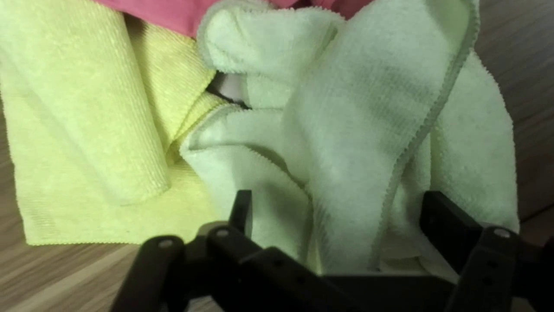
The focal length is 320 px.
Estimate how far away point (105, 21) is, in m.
0.167
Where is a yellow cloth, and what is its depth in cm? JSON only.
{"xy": [104, 76], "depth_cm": 16.8}
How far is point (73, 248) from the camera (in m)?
0.240
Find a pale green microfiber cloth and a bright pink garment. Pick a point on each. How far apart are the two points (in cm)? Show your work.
Pale green microfiber cloth: at (387, 129), depth ≈ 13.3 cm
Bright pink garment: at (175, 14), depth ≈ 18.0 cm
Offset across the image ≈ 12.5 cm
Depth offset = 18.0 - 13.3 = 4.7 cm
Total distance = sqrt(offset across the image^2 + depth offset^2) = sqrt(12.5^2 + 4.7^2) = 13.4 cm
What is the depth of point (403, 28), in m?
0.125
